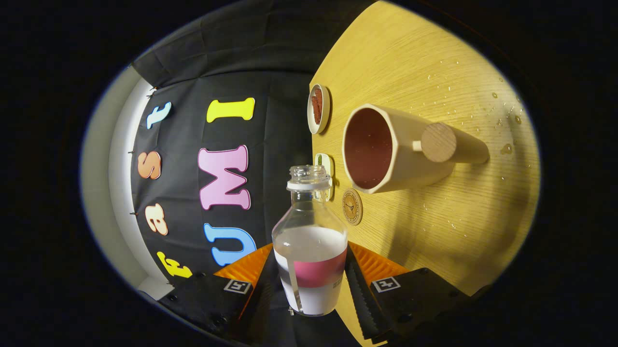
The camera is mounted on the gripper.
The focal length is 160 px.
The depth offset of the spot at pixel column 371, row 238 relative to the spot at pixel column 371, row 290 is 10.2 in.
From the lens, the spot at pixel column 199, row 236 is about 26.1 in away.
As far as I can tell, the spot at pixel column 293, row 144 is 30.9 in from the camera.
